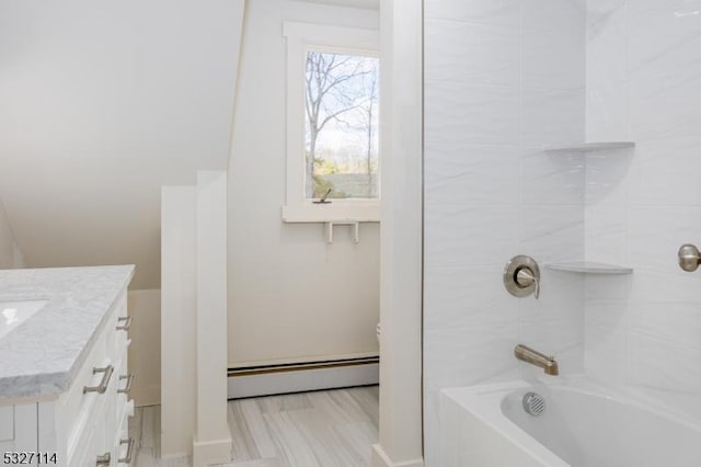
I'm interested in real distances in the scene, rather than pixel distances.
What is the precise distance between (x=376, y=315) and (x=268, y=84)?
156 cm

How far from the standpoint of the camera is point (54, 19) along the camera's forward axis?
2010 mm

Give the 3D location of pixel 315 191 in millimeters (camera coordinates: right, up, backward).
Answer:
(-210, 257, -3543)

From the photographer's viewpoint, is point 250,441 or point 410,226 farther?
point 250,441

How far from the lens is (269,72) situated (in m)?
3.34

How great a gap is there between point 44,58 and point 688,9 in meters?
2.23

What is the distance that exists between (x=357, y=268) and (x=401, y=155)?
1.53 metres

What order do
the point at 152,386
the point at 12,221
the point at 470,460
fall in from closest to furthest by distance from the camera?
1. the point at 470,460
2. the point at 12,221
3. the point at 152,386

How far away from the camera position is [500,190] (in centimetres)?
229

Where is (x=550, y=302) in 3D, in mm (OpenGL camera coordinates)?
(818, -280, -2379)

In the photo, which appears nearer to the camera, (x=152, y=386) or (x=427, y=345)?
(x=427, y=345)

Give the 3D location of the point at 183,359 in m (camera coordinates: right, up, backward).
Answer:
(-0.77, -0.58, -2.67)

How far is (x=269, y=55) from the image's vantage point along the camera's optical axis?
3.33 m

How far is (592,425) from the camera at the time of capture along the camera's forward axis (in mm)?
2160

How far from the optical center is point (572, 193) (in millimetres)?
2385

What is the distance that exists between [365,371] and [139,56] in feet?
7.51

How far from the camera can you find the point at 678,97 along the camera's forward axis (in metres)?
1.96

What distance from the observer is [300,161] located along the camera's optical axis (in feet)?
11.3

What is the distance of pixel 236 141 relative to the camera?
3.32m

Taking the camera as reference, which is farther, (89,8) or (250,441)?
(250,441)

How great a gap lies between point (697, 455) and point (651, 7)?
1510 mm

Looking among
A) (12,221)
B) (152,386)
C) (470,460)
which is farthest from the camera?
(152,386)

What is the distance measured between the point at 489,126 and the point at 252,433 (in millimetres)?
1860
